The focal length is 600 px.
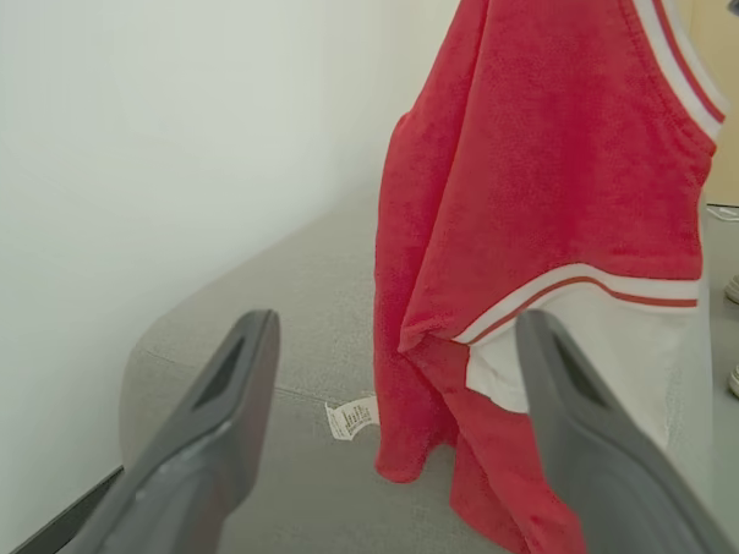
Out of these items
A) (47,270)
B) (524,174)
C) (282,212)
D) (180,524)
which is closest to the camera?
(180,524)

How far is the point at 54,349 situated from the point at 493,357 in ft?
2.12

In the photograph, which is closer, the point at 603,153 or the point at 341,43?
the point at 603,153

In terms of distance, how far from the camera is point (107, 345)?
856 millimetres

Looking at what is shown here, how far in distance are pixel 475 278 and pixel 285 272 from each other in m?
0.42

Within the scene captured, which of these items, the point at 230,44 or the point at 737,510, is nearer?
the point at 737,510

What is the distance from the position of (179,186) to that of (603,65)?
76.2cm

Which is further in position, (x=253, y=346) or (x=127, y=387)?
(x=127, y=387)

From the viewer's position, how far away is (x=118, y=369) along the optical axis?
880 mm

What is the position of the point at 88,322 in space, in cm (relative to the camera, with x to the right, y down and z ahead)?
(-37.7, 6.1, 82.4)

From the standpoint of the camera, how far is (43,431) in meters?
0.79

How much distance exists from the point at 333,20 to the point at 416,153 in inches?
37.23

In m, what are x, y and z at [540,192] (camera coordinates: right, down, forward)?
(0.088, -0.044, 0.303)

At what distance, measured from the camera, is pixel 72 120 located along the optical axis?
2.469 feet

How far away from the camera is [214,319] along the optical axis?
0.64 metres

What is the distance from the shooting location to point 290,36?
107.5cm

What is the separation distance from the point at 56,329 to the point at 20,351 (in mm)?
51

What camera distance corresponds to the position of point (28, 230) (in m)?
0.73

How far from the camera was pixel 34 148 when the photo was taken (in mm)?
720

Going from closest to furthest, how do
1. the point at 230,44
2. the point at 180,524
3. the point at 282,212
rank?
the point at 180,524
the point at 230,44
the point at 282,212

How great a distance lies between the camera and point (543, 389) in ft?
0.30

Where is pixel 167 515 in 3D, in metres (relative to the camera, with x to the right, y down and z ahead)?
(-0.023, 0.028, 0.070)

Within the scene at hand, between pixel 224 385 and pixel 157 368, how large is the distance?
57.0cm
